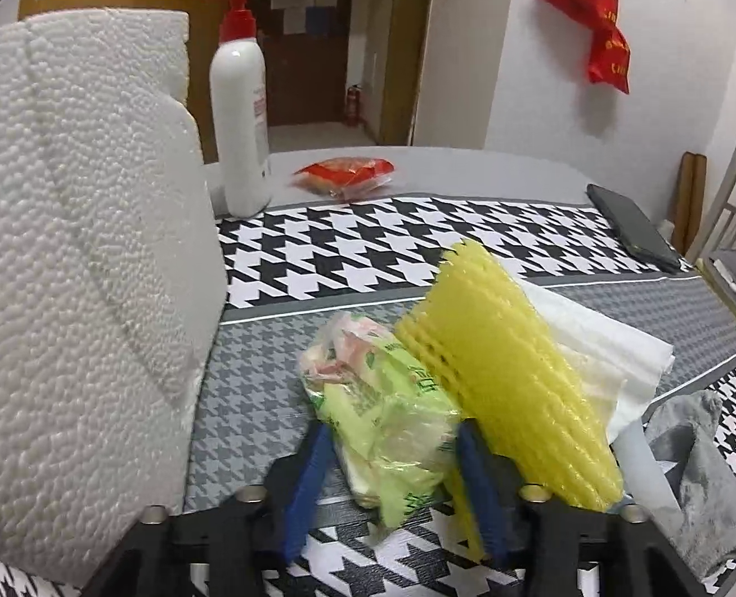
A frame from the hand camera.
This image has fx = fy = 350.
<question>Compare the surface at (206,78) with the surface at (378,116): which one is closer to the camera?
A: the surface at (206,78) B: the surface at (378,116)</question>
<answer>A: the surface at (206,78)</answer>
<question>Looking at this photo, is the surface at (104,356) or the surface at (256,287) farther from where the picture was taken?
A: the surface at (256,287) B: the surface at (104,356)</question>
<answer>A: the surface at (256,287)</answer>
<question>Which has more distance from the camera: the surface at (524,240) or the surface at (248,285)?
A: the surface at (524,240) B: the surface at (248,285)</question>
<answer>A: the surface at (524,240)</answer>
